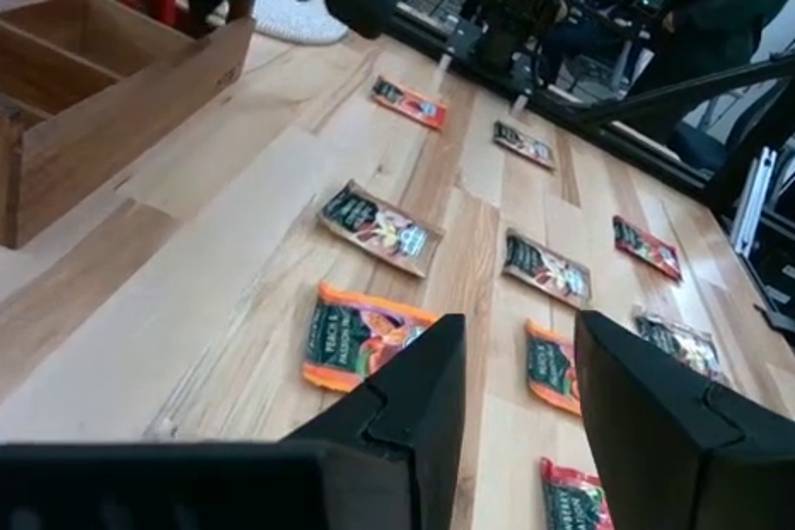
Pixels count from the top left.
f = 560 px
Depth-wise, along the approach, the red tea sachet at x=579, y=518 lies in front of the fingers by 0.10 meters.
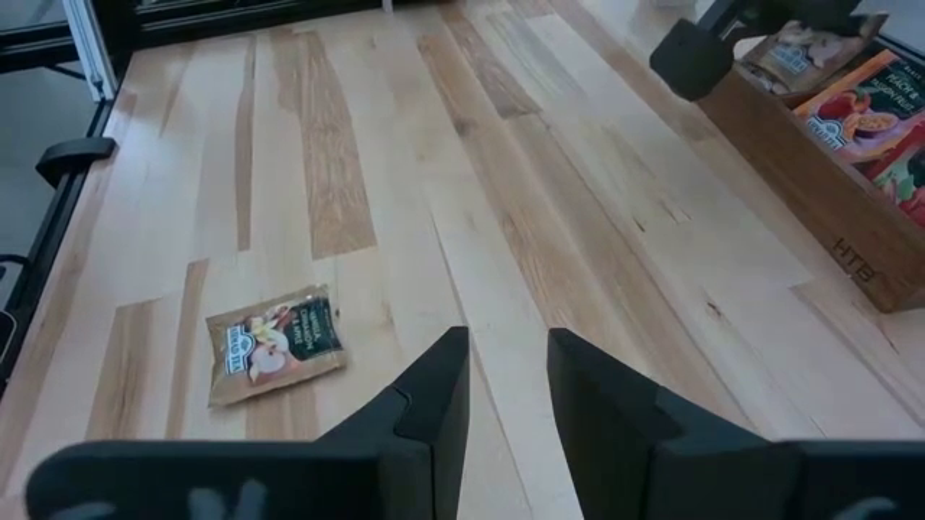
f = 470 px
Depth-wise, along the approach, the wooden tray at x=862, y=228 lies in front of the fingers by 0.18 meters.
